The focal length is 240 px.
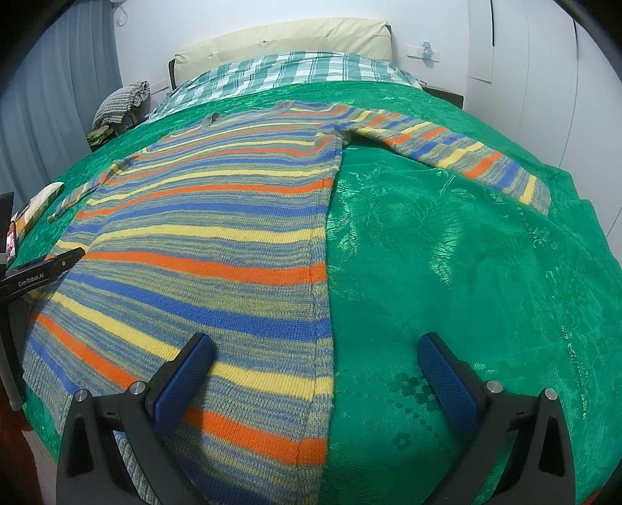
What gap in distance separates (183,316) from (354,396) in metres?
0.092

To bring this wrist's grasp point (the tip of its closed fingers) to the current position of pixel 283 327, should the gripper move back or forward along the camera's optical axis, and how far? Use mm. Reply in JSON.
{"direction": "back", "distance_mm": 24}

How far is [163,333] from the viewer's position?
10.4 cm

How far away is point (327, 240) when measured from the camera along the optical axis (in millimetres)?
140

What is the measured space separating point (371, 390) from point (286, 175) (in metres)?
0.174

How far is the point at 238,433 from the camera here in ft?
0.244

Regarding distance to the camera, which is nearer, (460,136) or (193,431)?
(193,431)

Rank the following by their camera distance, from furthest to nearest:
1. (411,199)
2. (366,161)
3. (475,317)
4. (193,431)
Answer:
(366,161) → (411,199) → (475,317) → (193,431)

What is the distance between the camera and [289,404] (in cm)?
8.3

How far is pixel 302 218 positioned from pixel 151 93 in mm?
2645

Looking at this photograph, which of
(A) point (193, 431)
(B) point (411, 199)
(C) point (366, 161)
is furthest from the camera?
(C) point (366, 161)

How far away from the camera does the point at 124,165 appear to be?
292 millimetres

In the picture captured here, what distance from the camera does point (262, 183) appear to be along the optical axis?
7.34 inches

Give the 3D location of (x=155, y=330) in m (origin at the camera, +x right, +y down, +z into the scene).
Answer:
(-0.085, 0.036, 0.104)

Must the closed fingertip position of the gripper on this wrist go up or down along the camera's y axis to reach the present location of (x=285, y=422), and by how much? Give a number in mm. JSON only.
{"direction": "down", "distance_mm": 26}

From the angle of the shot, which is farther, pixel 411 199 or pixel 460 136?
pixel 460 136

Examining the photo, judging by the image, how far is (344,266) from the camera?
0.412 ft

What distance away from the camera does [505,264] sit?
114 mm

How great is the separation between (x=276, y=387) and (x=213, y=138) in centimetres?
35.2

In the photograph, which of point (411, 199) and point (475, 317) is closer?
point (475, 317)

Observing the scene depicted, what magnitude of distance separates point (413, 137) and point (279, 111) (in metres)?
0.245

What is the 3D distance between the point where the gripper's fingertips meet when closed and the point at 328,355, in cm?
3.5

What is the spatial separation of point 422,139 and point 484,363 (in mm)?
254

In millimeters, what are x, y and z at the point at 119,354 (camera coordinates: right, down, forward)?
(-108, 50, 93)

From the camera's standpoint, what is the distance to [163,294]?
0.390ft

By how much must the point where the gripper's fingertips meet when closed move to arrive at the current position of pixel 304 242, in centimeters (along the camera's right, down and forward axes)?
(-0.6, -4.9, 0.7)

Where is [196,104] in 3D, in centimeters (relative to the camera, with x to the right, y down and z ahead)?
(-67.3, -92.2, 101.9)
